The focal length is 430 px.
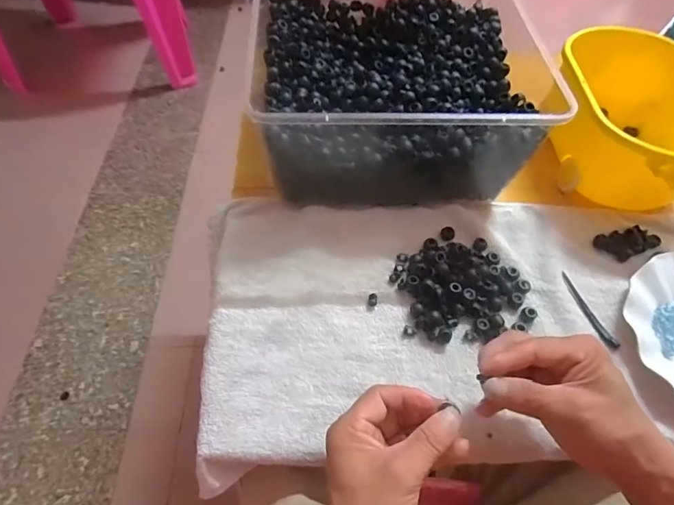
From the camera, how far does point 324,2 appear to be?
0.574m

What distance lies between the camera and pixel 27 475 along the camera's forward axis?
0.756 metres

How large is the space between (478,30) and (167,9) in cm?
114.7

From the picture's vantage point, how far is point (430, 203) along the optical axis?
507 mm

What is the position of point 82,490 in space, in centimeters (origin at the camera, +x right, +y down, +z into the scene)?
(-45.9, 43.0, 75.2)

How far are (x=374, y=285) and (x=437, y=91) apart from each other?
21.8 cm

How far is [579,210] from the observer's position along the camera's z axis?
514 mm

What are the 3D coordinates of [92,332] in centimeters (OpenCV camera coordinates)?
(-53.3, 17.7, 93.2)

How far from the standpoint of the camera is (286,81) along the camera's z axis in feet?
1.598

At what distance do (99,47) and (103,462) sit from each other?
5.170 feet

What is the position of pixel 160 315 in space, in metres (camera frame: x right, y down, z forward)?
(-0.393, 0.143, 0.955)

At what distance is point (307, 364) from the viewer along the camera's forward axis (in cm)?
39.5

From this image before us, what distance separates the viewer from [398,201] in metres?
0.499

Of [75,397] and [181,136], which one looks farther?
[181,136]

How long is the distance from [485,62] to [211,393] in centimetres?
46.3

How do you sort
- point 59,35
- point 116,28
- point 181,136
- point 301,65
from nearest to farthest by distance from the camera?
point 301,65, point 181,136, point 59,35, point 116,28

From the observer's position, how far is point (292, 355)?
400mm

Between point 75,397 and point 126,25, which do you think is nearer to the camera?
point 75,397

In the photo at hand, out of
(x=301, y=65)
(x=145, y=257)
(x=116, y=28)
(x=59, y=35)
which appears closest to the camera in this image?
(x=301, y=65)

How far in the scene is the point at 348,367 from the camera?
0.395 meters

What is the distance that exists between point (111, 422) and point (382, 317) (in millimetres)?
681

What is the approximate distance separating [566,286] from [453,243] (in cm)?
12.6

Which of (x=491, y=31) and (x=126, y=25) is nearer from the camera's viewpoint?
(x=491, y=31)
